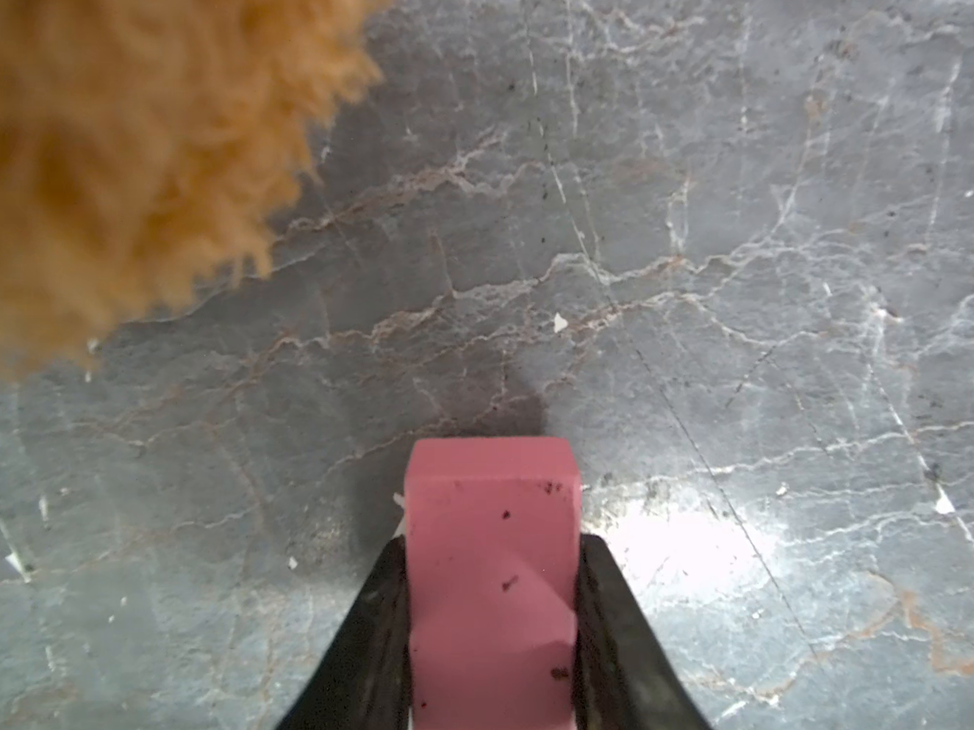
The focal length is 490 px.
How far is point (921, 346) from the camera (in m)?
0.099
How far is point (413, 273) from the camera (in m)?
0.091
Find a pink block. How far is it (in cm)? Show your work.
Pixel: (490, 492)
Endpoints: (410, 597), (573, 597)
Apparent span = 573 - 410 = 163 px
Actual span ~ 2.7 cm
Depth = focal length * actual span / apparent span = 490 * 2.7 / 163 = 8.1 cm
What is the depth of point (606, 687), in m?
0.065
